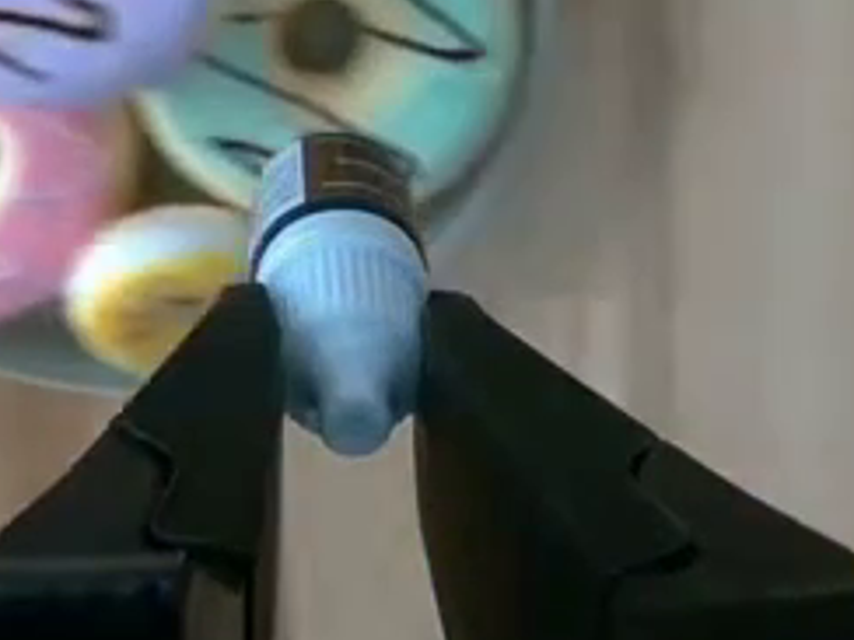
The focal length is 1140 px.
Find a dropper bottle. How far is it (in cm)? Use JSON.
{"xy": [341, 285], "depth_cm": 10.2}
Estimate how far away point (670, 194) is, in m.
0.26
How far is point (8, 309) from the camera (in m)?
0.26
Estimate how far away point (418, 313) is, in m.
0.10
